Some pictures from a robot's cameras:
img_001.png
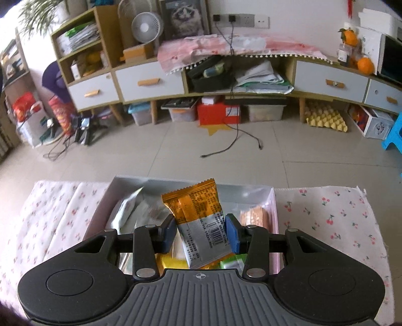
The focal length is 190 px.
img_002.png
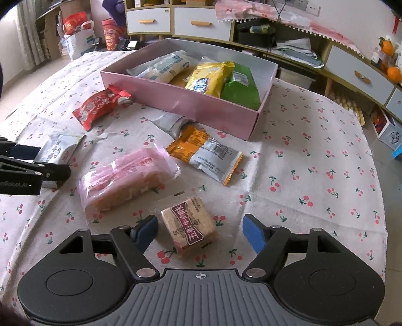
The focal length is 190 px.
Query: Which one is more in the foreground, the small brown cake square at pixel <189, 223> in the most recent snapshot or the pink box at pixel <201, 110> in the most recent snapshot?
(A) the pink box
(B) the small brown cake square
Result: B
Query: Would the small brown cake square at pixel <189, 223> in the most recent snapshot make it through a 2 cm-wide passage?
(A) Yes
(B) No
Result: B
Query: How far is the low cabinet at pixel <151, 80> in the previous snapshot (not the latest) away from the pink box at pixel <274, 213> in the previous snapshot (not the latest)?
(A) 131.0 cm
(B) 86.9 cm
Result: B
